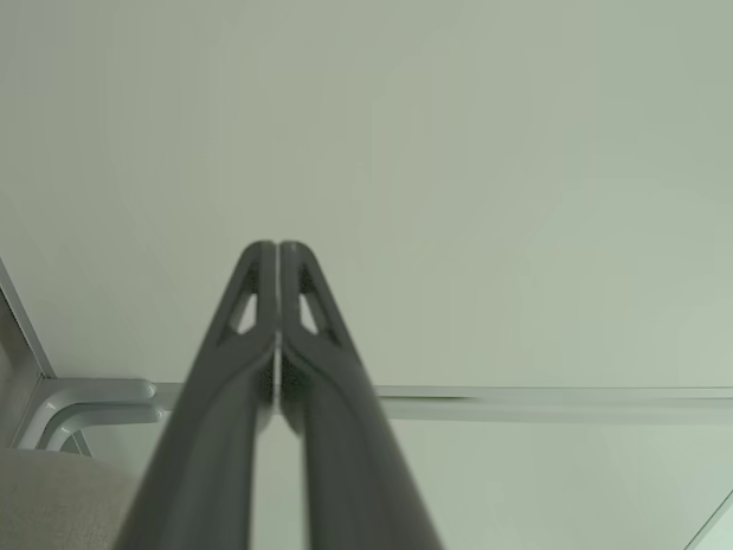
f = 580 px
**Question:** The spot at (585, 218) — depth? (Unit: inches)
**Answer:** 26.6 in

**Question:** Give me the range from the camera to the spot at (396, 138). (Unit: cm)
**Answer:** 59.8 cm

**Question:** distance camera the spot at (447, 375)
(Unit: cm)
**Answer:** 84.7 cm

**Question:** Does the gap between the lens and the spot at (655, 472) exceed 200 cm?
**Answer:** nope

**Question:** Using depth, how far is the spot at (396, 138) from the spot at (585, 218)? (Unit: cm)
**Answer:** 23.2 cm

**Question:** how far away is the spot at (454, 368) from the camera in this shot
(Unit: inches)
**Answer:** 33.0 in

